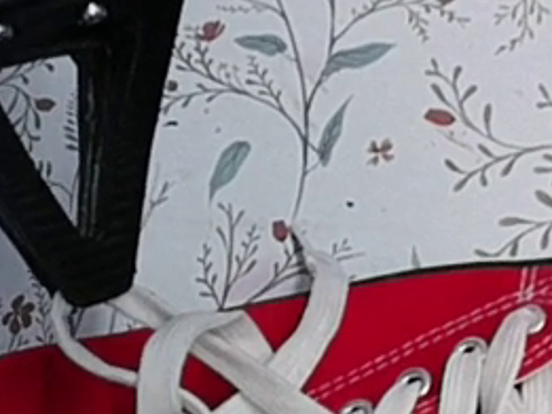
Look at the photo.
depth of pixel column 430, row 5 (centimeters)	28
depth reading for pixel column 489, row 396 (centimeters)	16
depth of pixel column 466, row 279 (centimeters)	19
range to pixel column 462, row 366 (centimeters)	16
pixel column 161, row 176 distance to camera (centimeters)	27
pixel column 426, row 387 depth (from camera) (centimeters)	17
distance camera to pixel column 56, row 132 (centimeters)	29
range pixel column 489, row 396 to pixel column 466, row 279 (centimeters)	4
